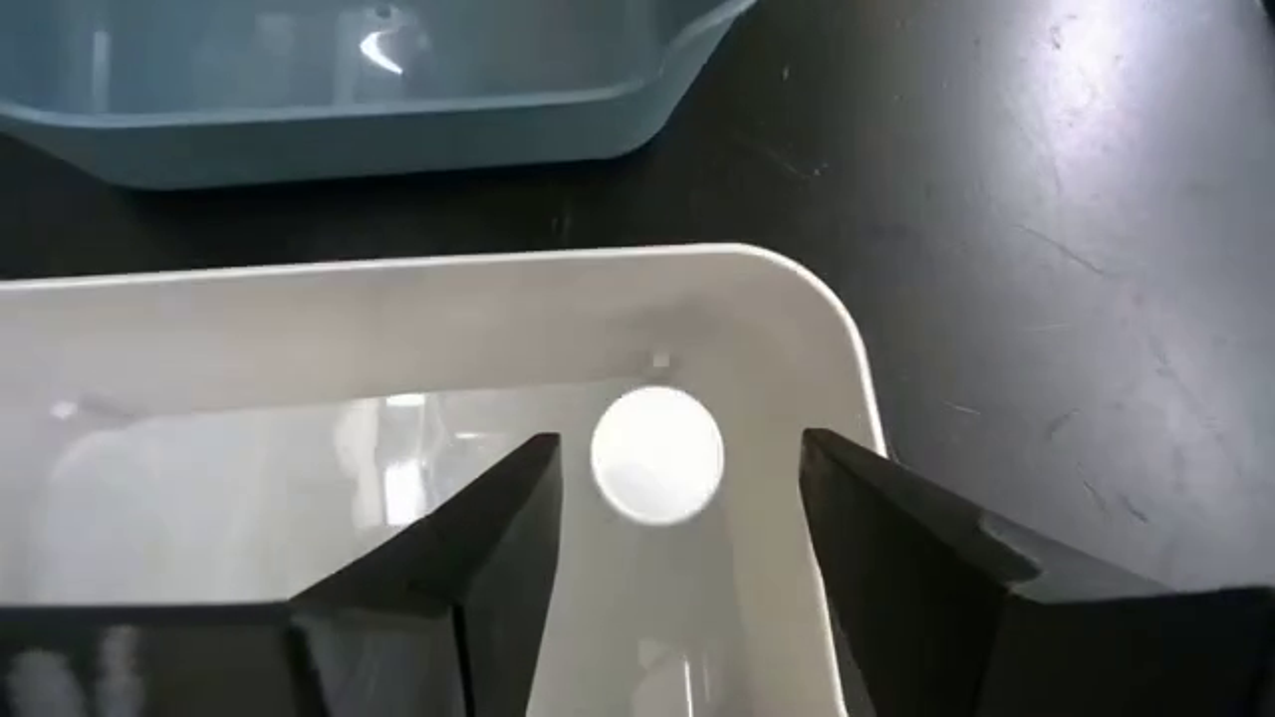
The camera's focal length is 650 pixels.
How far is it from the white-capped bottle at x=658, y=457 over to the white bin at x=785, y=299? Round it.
about 4 cm
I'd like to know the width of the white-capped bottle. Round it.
about 3 cm
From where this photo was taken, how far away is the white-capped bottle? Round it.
about 13 cm
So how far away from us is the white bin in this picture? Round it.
about 13 cm
